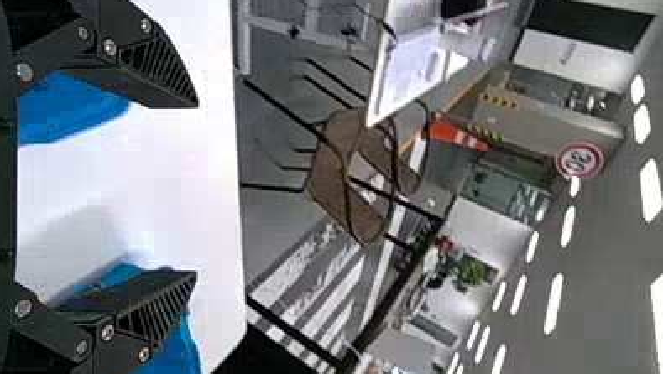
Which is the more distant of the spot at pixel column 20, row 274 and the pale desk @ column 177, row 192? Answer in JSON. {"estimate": "pale desk @ column 177, row 192"}
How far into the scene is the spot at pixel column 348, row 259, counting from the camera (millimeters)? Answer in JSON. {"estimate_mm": 4373}
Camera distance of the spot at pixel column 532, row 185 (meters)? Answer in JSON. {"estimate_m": 9.966}
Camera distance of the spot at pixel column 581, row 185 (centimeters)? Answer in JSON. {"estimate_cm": 792.0}
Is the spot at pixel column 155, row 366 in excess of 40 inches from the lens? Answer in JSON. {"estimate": false}
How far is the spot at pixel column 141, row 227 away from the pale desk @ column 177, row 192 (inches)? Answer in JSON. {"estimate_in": 2.5}
